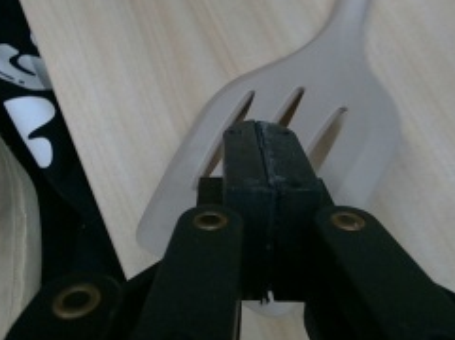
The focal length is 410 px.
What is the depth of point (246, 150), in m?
0.093
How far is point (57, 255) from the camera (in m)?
0.204
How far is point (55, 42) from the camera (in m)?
0.190
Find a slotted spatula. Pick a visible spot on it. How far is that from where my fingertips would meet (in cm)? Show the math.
Where the fingertips would meet: at (252, 153), depth ≈ 11.2 cm
Slotted spatula: at (316, 93), depth ≈ 17.6 cm
Ahead = object depth - fingertip depth = 17.6 - 11.2 = 6.4 cm
Right of the fingertips ≈ 3.2 cm
Down from the fingertips ≈ -2.2 cm
Distance = √(ahead² + right² + down²) = √(6.4² + 3.2² + (-2.2)²) = 7.5 cm
